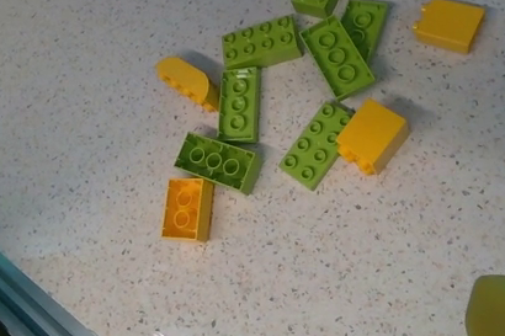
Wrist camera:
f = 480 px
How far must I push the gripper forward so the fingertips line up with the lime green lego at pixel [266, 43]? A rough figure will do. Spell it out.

thirteen inches

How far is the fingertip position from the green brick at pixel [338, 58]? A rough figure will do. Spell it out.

twelve inches

